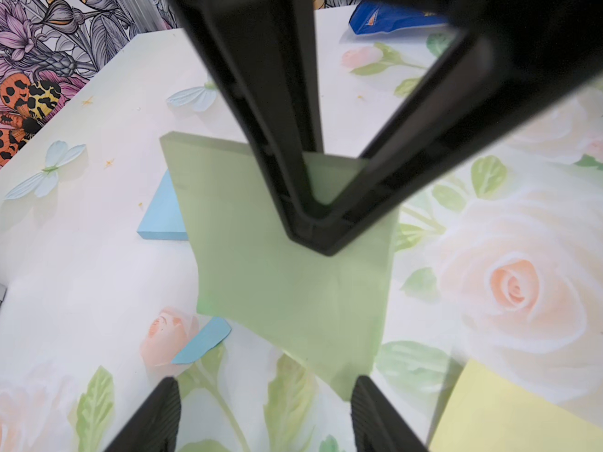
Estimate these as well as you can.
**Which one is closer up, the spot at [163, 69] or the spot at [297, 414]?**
The spot at [297, 414].

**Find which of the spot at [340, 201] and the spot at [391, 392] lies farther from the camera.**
The spot at [391, 392].

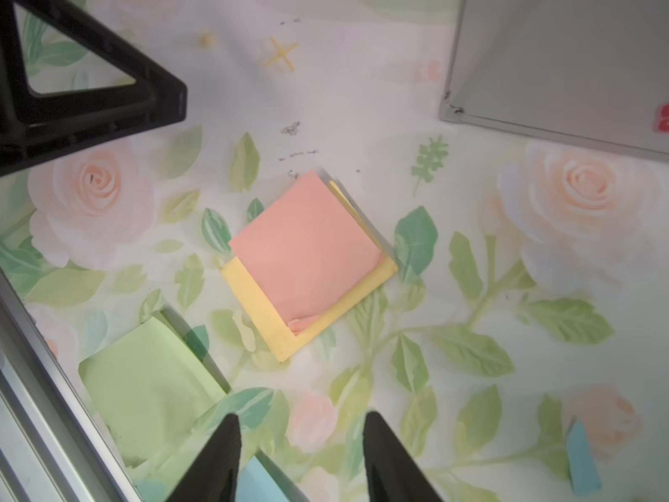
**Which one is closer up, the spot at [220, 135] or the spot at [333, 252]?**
The spot at [333, 252].

